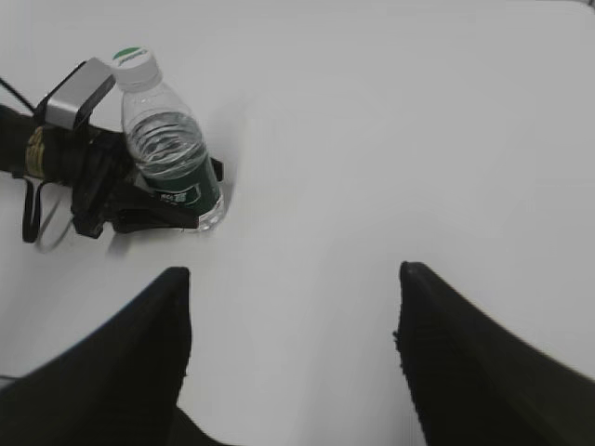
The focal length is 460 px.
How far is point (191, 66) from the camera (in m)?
0.584
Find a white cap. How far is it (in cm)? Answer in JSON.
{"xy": [135, 69], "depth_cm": 31.6}
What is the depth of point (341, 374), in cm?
34.5
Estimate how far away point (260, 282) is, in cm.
39.5
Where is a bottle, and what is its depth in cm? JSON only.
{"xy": [164, 135], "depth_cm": 34.8}
